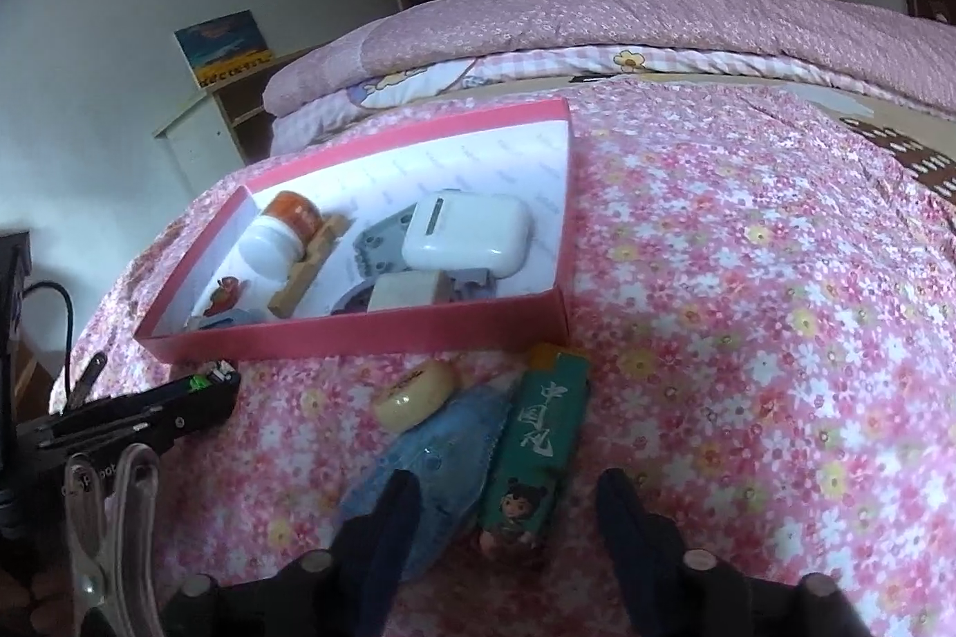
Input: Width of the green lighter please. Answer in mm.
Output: around 23 millimetres
